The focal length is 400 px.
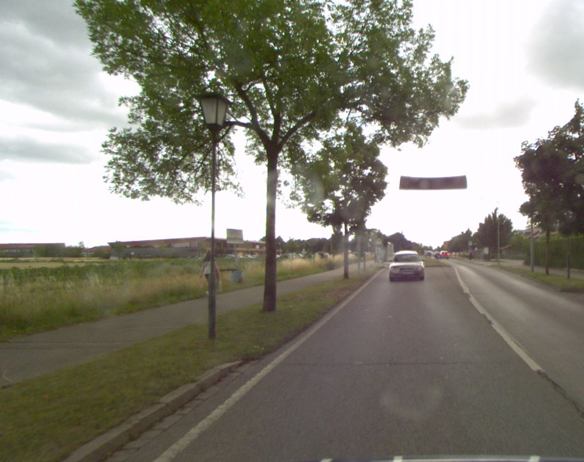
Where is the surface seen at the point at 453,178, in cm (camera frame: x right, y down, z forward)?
(1042, -345, 2441)

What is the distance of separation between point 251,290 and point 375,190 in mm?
7317

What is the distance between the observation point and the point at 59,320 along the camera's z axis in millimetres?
11078

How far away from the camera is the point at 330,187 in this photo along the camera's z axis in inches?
448

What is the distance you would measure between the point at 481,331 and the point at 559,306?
4.96m

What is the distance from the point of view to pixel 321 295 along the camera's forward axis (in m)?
14.7

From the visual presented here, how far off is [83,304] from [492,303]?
1126cm

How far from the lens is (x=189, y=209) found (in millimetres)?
13205

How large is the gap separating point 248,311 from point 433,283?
33.6ft

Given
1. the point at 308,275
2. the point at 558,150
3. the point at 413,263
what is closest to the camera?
the point at 558,150

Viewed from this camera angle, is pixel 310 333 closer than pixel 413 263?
Yes

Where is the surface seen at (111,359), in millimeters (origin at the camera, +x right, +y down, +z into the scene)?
(-2736, 2093, 7420)

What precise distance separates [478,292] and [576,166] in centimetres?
578

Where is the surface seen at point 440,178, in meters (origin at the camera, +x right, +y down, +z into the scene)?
(9.59, -3.43, 24.65)

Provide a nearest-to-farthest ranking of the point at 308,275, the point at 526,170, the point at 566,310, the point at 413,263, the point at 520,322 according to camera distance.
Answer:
the point at 520,322
the point at 566,310
the point at 526,170
the point at 413,263
the point at 308,275

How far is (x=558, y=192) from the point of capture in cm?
1329

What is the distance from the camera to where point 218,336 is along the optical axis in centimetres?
822

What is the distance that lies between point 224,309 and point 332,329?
5.35 meters

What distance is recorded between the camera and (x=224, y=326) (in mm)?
9335

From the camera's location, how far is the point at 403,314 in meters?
9.85

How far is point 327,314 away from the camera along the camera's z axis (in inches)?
420

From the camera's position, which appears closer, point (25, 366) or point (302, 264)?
point (25, 366)

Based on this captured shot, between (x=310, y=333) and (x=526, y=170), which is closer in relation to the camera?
(x=310, y=333)
